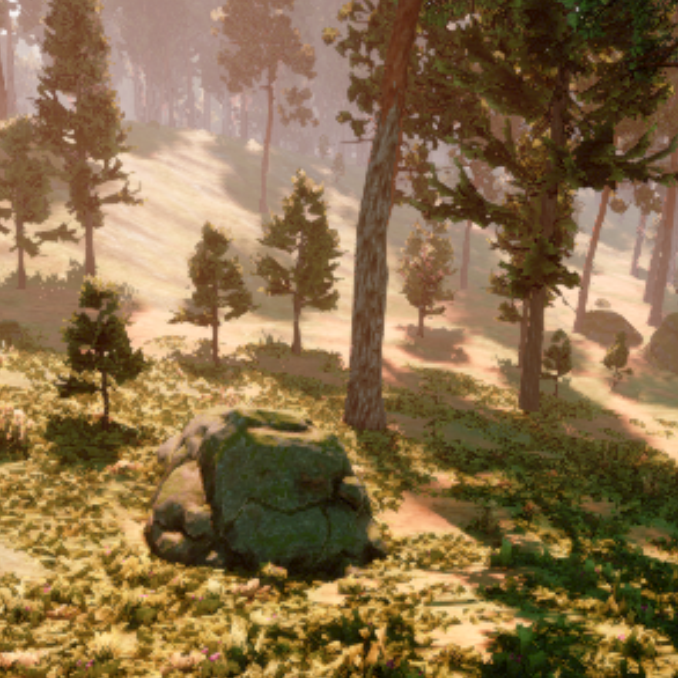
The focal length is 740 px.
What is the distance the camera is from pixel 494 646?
29.2ft

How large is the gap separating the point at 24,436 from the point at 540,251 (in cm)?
1972

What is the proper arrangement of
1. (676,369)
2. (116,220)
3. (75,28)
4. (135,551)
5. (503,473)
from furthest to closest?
(116,220) > (676,369) > (75,28) > (503,473) > (135,551)

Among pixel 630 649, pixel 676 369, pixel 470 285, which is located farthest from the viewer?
pixel 470 285

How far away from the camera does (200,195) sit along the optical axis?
73.7 meters

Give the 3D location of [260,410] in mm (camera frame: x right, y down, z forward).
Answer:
(-1271, 1326, 13953)

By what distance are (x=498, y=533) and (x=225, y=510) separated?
6.25 metres

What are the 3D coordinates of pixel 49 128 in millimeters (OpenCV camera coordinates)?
(-14563, -11021, 43487)

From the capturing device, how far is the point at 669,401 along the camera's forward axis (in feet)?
134

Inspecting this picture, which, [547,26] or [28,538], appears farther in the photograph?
[547,26]

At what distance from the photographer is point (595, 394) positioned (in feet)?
133

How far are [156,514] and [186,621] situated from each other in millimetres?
3243

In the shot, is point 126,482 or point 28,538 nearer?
point 28,538

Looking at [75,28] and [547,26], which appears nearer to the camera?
[547,26]

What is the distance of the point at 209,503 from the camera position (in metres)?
13.3

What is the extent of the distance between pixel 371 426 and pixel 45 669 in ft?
58.3

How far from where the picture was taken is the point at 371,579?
1267 cm

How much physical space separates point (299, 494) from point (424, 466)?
9.56 meters

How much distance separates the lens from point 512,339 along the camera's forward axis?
55423 millimetres

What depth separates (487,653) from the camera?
8736 mm

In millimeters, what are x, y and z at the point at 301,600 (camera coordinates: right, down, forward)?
(-452, 3961, 11429)

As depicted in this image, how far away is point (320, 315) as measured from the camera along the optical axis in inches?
2088

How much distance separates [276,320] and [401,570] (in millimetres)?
36251
